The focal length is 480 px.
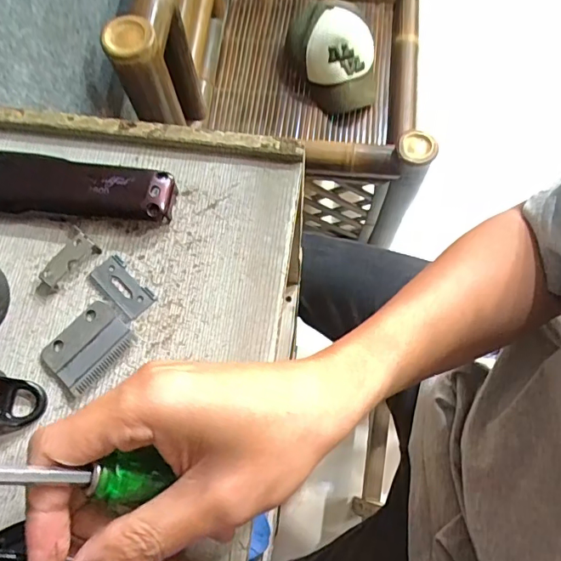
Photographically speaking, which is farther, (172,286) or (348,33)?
(348,33)

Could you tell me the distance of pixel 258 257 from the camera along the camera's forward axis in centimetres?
29.3

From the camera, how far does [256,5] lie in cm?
98.2

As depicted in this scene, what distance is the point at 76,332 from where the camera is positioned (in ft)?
0.918

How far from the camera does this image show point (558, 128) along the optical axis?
31.4cm

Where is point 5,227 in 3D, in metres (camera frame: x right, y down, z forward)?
(-0.172, -0.033, 0.300)

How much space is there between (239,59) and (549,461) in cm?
88.7

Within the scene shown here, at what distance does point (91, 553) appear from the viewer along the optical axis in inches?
7.32

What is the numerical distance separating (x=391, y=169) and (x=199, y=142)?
58.9 centimetres

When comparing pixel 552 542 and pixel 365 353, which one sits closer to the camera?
pixel 365 353

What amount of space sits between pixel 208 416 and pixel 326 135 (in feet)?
2.928

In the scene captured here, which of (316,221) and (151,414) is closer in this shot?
(151,414)

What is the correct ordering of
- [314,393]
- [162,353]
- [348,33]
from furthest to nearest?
[348,33] > [162,353] > [314,393]

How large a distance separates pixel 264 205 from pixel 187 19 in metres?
0.653

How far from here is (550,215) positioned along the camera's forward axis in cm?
35.3

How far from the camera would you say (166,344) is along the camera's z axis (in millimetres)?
280

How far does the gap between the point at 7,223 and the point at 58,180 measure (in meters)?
0.046

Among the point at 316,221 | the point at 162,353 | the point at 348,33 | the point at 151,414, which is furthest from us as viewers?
the point at 316,221

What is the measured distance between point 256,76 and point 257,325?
80.5 centimetres

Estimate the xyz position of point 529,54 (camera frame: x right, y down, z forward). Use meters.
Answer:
(0.122, -0.111, 0.237)

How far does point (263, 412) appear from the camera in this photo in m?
0.204

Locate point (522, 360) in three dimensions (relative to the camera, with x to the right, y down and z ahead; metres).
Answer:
(0.214, 0.071, 0.426)

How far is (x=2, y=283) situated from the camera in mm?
287
